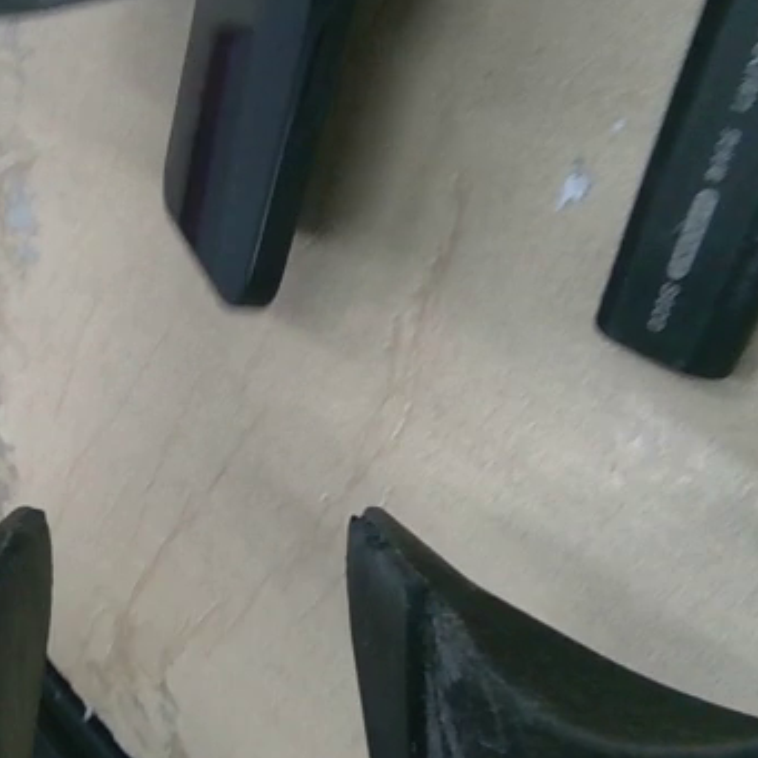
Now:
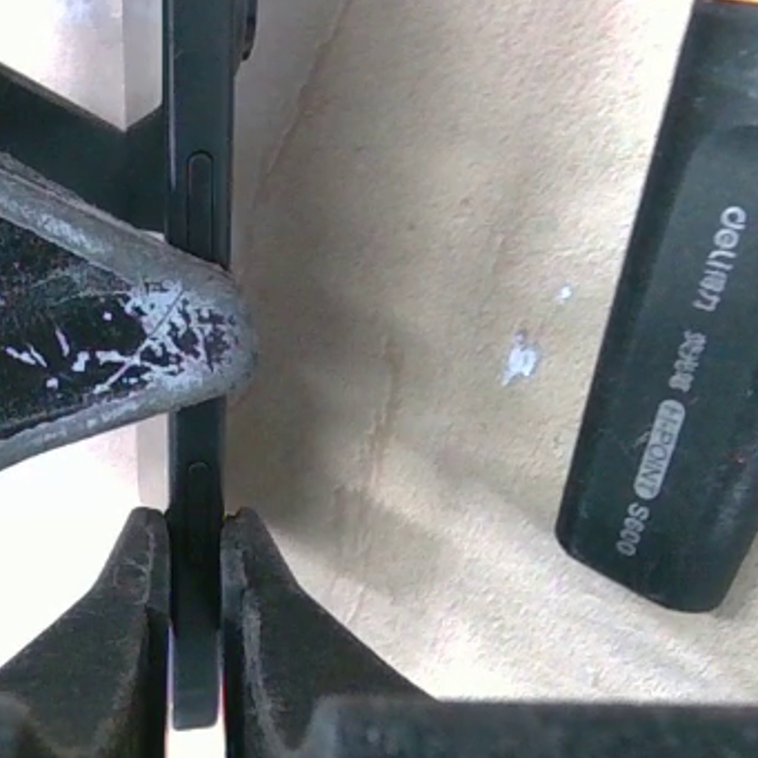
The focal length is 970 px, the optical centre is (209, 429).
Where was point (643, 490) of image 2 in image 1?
[674, 271]
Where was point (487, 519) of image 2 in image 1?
[531, 330]
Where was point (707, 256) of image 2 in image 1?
[746, 65]
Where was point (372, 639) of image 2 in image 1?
[412, 453]
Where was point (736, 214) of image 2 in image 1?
out of view
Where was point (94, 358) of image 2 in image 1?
moved
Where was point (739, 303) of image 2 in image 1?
out of view
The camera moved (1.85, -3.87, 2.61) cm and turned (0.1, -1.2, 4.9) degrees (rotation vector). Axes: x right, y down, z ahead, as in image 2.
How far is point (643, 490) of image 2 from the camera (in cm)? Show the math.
Match in image 1: (674, 271)
Lens distortion: small
Without the rotation = (674, 271) rotated by (-0.1, 1.2, -4.9) degrees = (684, 231)
Parallax in y = 231 - 490 = -259 px
Pixels from centre = 231 - 429 = -198 px
Depth = (focal length * move down - pixels from centre * move ahead) / parallax = (970 * (-3.87) - (-198) * 2.61) / (-259) = (-3753.9 - (-516.78)) / (-259) = -3237.12 / (-259) = 12.5 cm
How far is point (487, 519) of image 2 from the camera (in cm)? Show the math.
Match in image 1: (531, 330)
Lens distortion: small
Without the rotation = (531, 330) rotated by (-0.1, 1.2, -4.9) degrees = (544, 303)
Parallax in y = 303 - 519 = -216 px
Pixels from centre = 303 - 429 = -126 px
Depth = (focal length * move down - pixels from centre * move ahead) / parallax = (970 * (-3.87) - (-126) * 2.61) / (-216) = (-3753.9 - (-328.86)) / (-216) = -3425.04 / (-216) = 15.9 cm
